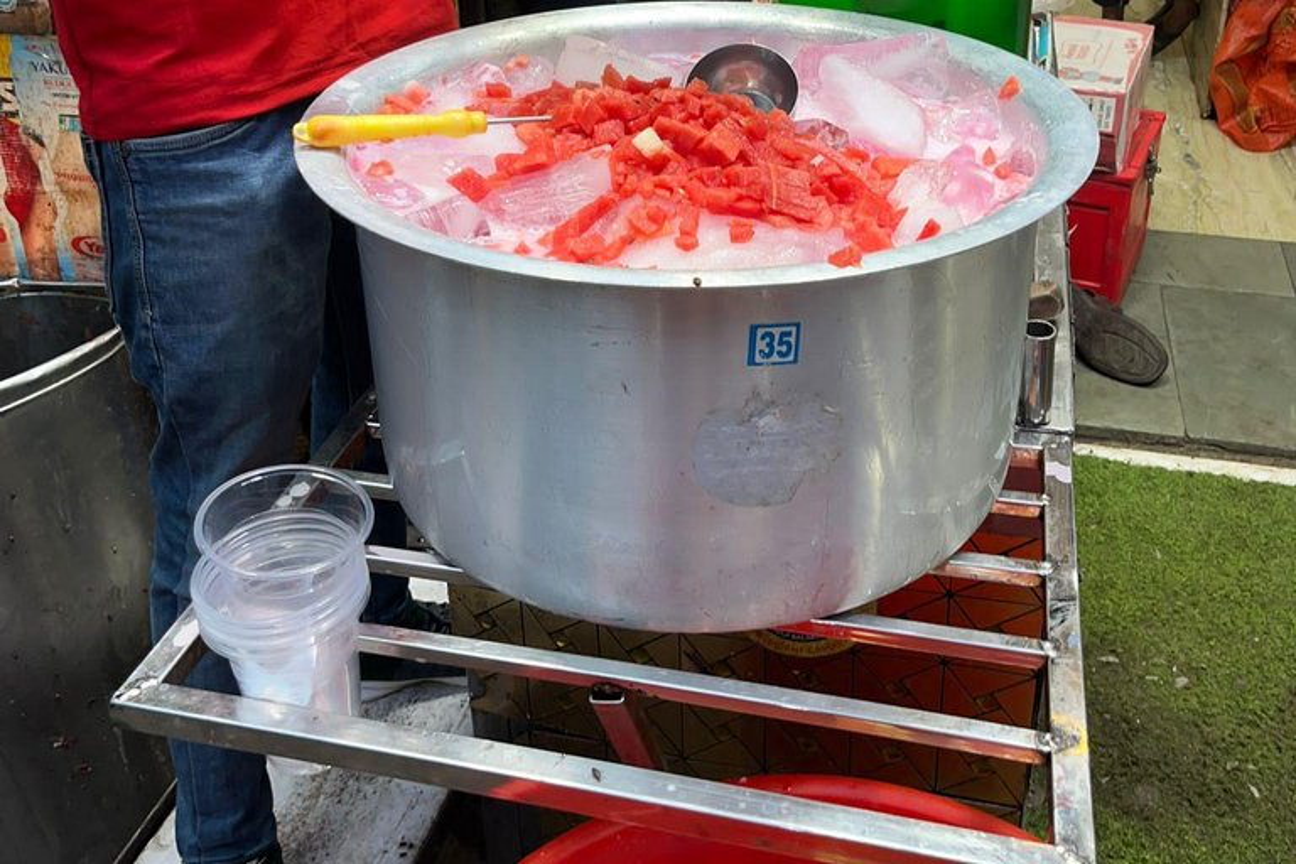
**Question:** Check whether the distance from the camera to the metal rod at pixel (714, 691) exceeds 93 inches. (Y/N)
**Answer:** N

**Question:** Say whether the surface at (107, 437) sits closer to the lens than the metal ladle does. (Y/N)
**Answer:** N

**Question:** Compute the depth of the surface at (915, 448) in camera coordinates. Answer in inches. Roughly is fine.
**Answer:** It's roughly 43 inches from the lens.

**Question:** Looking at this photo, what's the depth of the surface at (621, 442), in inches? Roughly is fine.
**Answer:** About 41 inches.

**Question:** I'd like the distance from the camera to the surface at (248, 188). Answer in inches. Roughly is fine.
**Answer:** Estimated at 51 inches.

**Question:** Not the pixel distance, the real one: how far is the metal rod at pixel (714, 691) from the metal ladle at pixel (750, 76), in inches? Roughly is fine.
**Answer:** Estimated: 18 inches.

